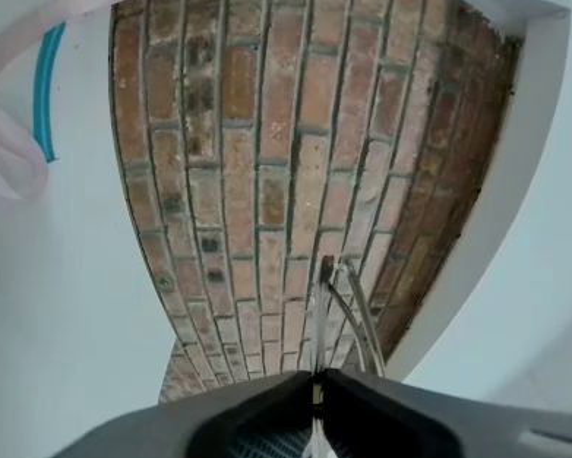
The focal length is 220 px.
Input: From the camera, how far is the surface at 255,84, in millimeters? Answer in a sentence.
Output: From the lens, the surface at 255,84 is about 318 millimeters away.
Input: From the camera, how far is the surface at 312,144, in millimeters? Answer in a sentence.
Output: From the lens, the surface at 312,144 is about 362 millimeters away.
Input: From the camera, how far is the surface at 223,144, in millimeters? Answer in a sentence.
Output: From the lens, the surface at 223,144 is about 356 millimeters away.
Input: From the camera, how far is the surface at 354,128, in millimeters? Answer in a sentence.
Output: From the lens, the surface at 354,128 is about 351 millimeters away.
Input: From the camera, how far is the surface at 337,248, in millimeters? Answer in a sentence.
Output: From the lens, the surface at 337,248 is about 460 millimeters away.
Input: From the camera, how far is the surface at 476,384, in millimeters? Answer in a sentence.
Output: From the lens, the surface at 476,384 is about 459 millimeters away.
